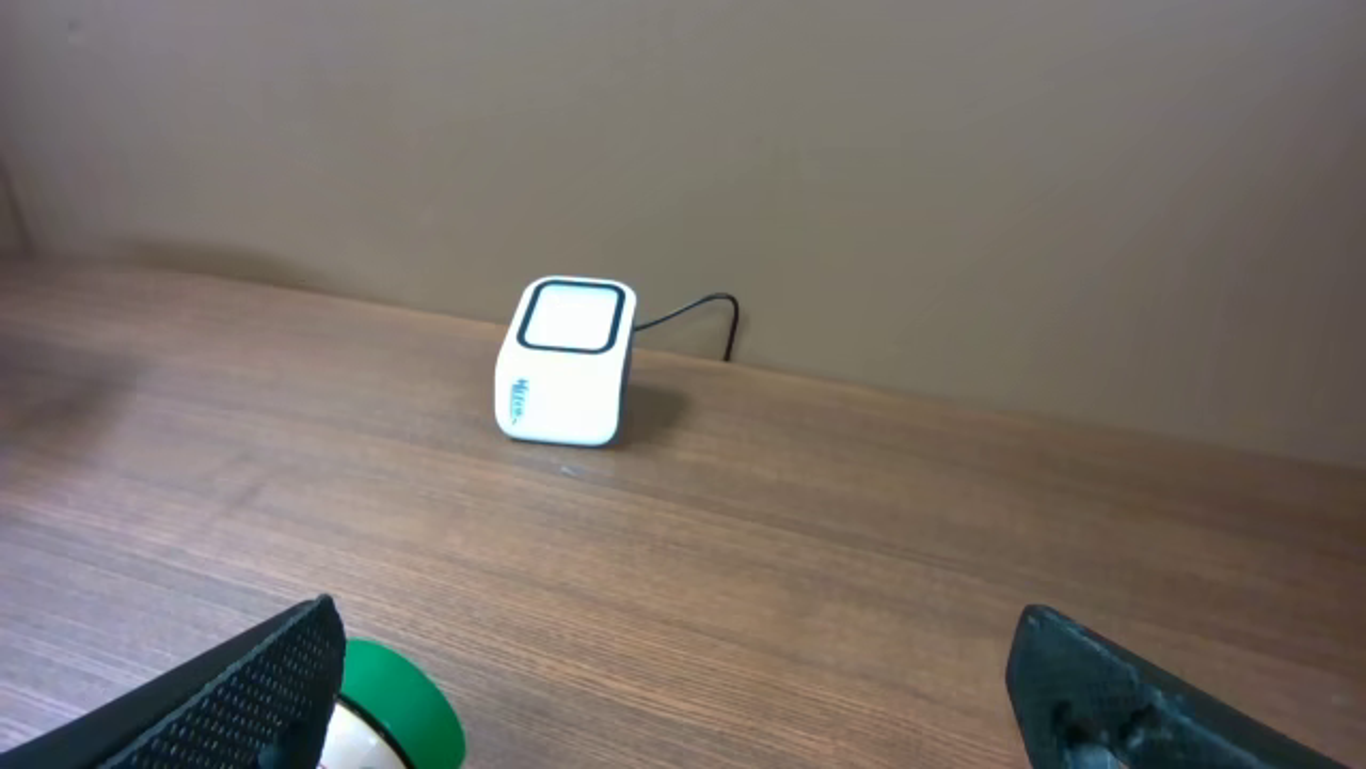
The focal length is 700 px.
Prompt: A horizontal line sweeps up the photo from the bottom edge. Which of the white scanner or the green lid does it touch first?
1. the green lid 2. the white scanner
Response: 1.

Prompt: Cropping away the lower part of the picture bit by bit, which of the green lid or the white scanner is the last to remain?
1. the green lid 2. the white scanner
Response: 2.

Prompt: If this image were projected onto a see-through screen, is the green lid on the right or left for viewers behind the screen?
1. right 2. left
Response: 1.

